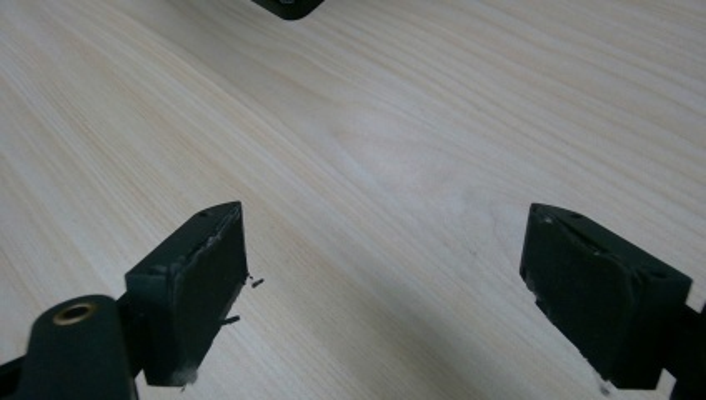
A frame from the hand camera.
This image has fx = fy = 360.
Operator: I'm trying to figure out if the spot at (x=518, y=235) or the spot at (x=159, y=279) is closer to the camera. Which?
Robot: The nearer one is the spot at (x=159, y=279).
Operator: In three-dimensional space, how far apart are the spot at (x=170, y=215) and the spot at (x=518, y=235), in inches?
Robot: Straight line: 6.7 inches.
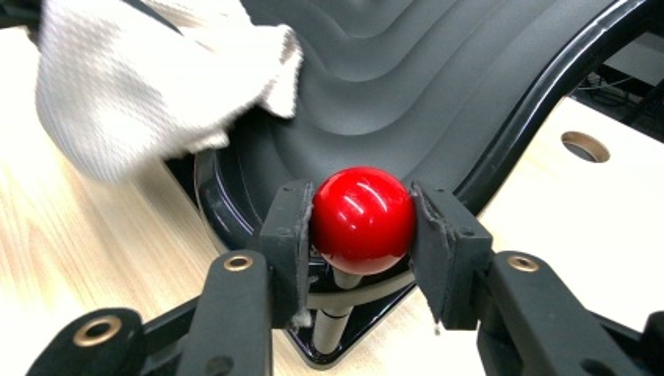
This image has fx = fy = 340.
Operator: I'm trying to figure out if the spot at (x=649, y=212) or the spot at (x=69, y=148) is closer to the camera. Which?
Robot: The nearer one is the spot at (x=69, y=148).
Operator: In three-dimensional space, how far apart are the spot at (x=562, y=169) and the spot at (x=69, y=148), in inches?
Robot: Straight line: 15.6 inches.
